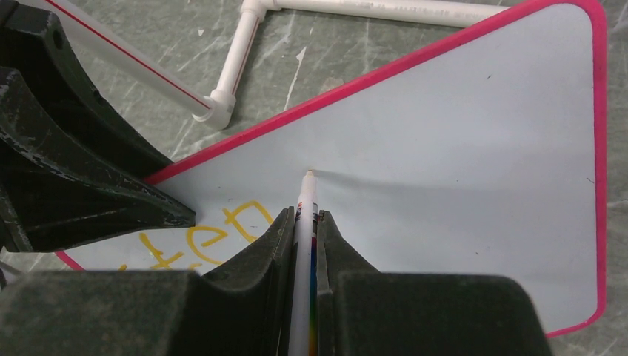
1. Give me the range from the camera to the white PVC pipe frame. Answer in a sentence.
The z-distance from the camera to the white PVC pipe frame is 40.1 centimetres.
